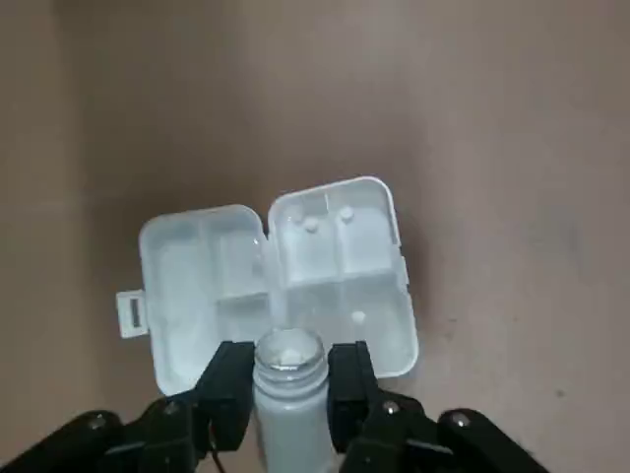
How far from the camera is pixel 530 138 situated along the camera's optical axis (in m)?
0.22

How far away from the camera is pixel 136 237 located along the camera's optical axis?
0.26m

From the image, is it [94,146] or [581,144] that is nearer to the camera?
[581,144]

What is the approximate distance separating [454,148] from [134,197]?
211 mm

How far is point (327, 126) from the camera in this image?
0.24 m

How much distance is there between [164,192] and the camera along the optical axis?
0.26m

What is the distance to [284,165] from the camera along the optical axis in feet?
0.79

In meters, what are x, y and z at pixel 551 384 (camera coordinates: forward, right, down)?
(0.212, 0.131, 0.081)

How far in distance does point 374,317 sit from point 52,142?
0.26 metres

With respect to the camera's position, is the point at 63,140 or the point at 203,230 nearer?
the point at 203,230

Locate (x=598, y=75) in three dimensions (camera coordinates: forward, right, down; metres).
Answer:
(0.212, 0.157, -0.093)

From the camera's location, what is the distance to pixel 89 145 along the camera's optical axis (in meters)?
0.27

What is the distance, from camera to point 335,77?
0.24 metres

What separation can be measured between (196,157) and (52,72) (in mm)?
131

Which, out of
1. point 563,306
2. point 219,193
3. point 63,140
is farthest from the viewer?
point 63,140

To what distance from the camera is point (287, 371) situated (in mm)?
119

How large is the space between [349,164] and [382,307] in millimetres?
90

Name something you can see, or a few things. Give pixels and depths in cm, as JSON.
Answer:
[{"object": "white medicine box", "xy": [279, 280], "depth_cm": 22.5}, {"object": "uncapped white medicine bottle", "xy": [288, 419], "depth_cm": 12.1}]
